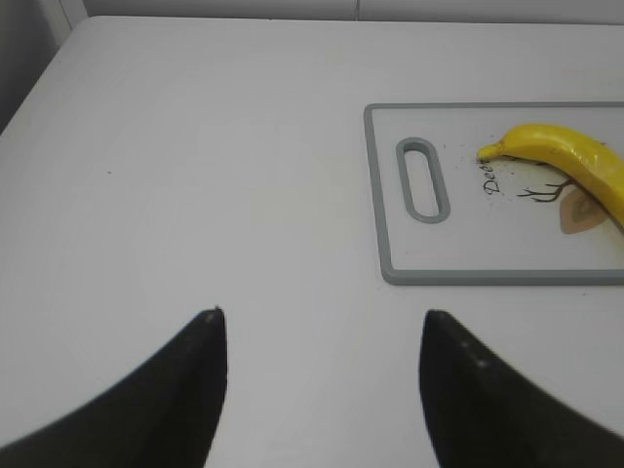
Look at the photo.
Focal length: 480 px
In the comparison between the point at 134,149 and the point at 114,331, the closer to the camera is the point at 114,331.
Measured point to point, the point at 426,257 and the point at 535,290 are 8.8 cm apart.
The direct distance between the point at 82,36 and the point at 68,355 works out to 45.2 cm.
